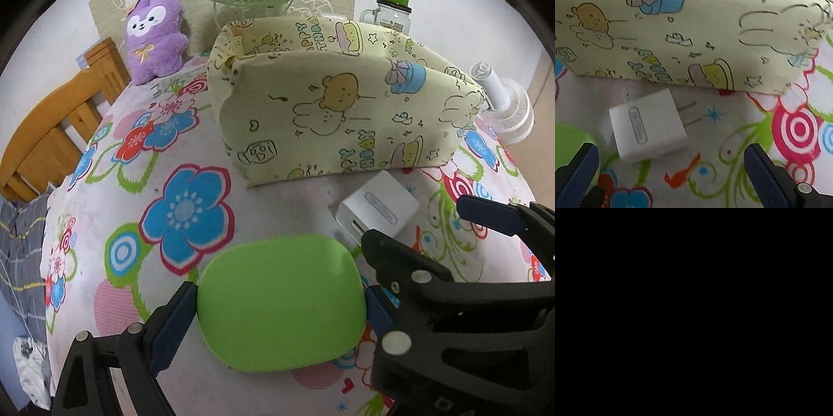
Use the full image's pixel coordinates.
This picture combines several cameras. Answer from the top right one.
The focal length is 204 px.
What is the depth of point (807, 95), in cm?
15.5
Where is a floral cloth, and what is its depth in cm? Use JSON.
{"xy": [821, 129], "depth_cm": 13.9}
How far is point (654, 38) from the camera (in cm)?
11.4
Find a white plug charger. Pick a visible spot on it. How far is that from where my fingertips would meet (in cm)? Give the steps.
Where the fingertips would meet: at (673, 146), depth ≈ 12.9 cm
White plug charger: at (646, 129), depth ≈ 12.9 cm
Ahead = object depth - fingertip depth = 12.9 - 12.9 = 0.0 cm
Right of the fingertips ≈ -1.7 cm
Down from the fingertips ≈ -1.2 cm
Total distance = √(ahead² + right² + down²) = √(0.0² + (-1.7)² + (-1.2)²) = 2.1 cm
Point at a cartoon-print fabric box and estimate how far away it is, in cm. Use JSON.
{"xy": [672, 36], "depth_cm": 11.1}
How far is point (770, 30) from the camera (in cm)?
9.4
